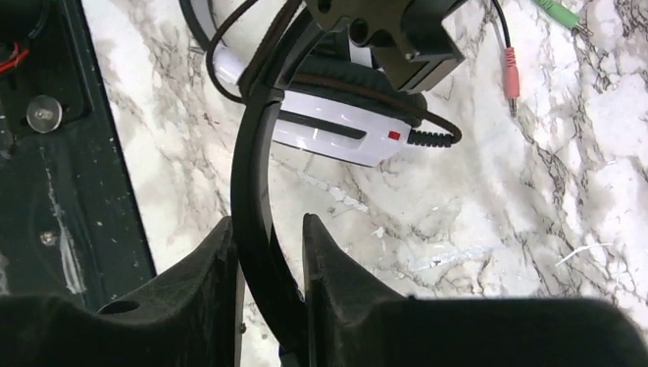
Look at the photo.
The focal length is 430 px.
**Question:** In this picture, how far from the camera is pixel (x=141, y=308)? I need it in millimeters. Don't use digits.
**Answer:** Sixty-eight millimetres

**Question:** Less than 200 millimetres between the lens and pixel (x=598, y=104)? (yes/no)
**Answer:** No

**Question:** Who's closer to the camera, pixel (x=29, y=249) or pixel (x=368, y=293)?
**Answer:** Pixel (x=368, y=293)

